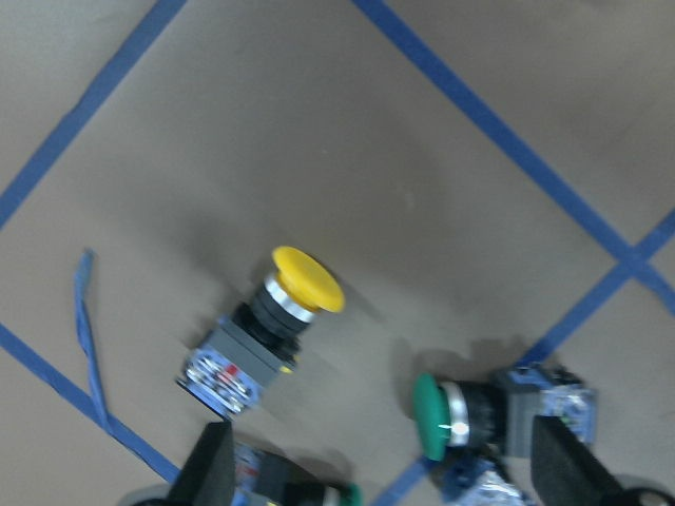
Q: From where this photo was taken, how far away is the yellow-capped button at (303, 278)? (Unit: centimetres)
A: The yellow-capped button at (303, 278) sits about 20.8 cm away.
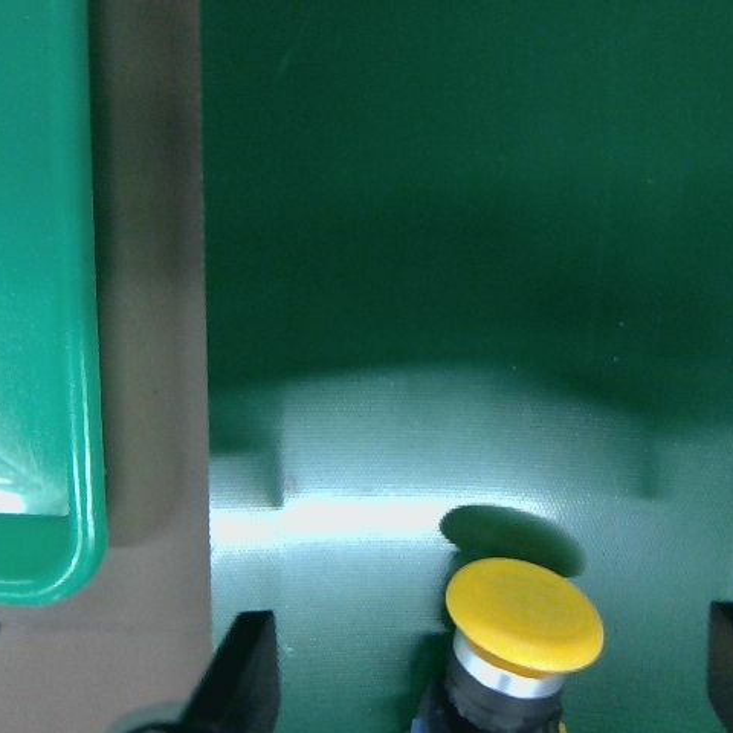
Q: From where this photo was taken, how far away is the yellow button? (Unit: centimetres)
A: The yellow button sits about 16.8 cm away.
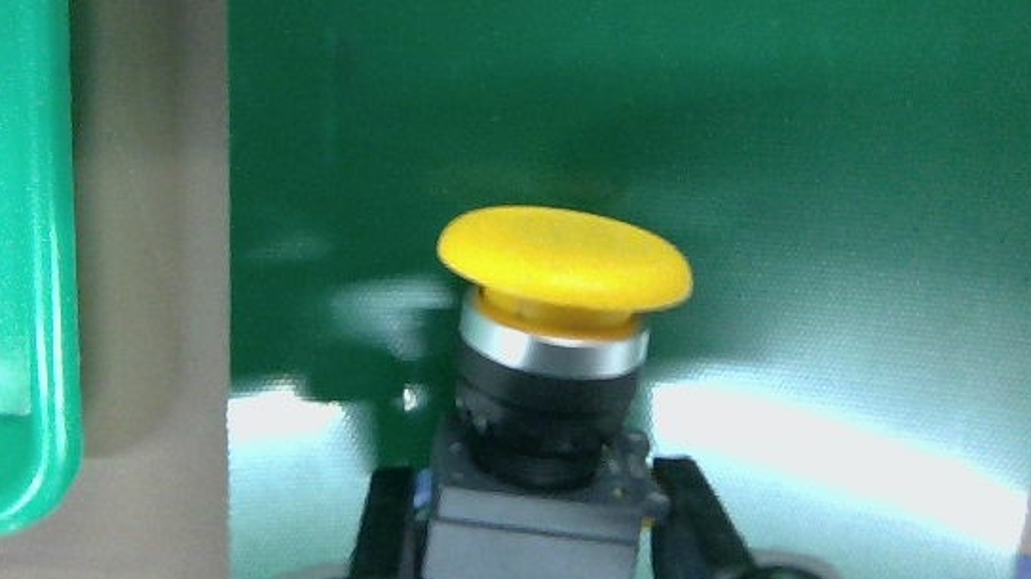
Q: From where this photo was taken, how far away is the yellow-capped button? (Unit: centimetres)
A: The yellow-capped button sits about 13.3 cm away.
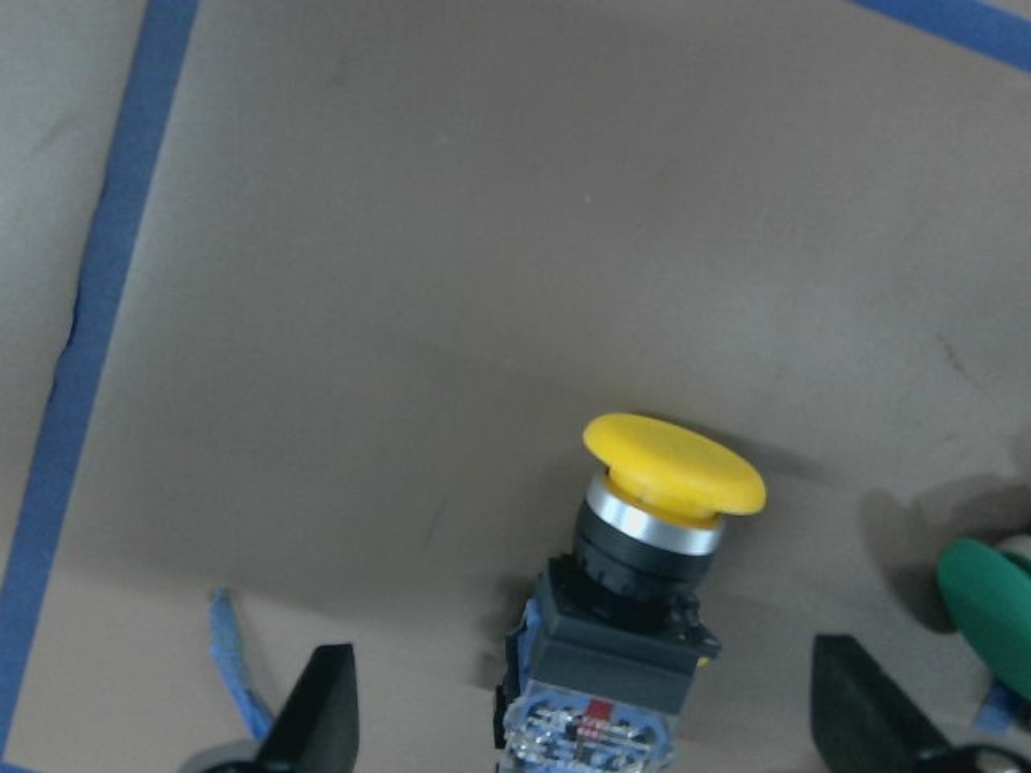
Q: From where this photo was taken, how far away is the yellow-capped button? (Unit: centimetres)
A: The yellow-capped button sits about 14.5 cm away.
